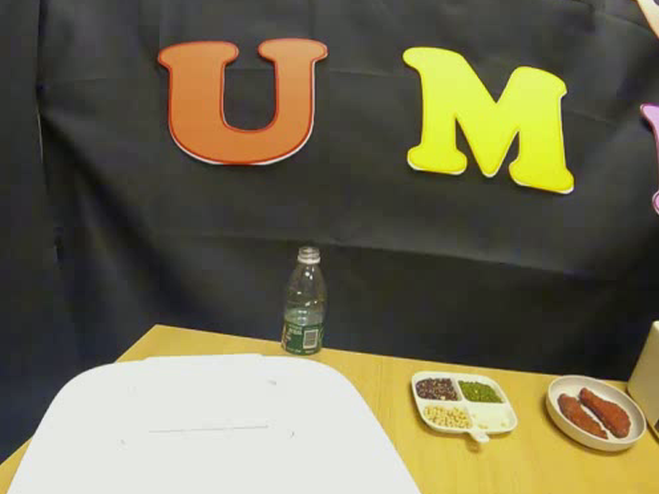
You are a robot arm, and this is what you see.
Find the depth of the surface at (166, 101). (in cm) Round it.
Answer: Maybe 74 centimeters.
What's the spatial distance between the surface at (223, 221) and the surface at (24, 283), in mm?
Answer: Straight line: 430 millimeters.
